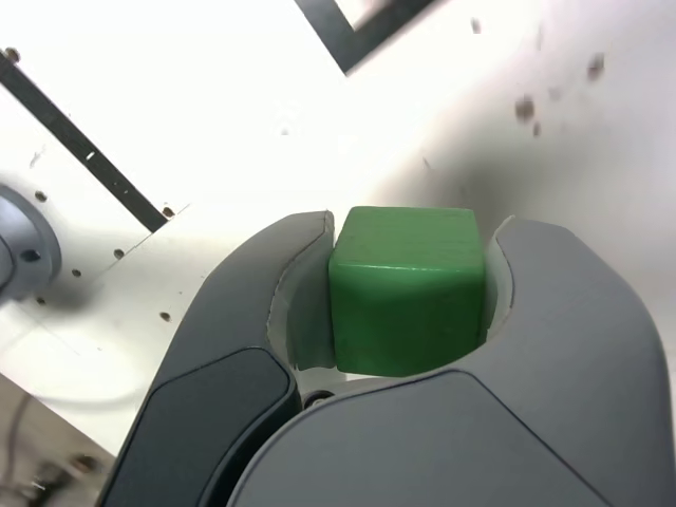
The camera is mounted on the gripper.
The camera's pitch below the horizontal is 59 deg.
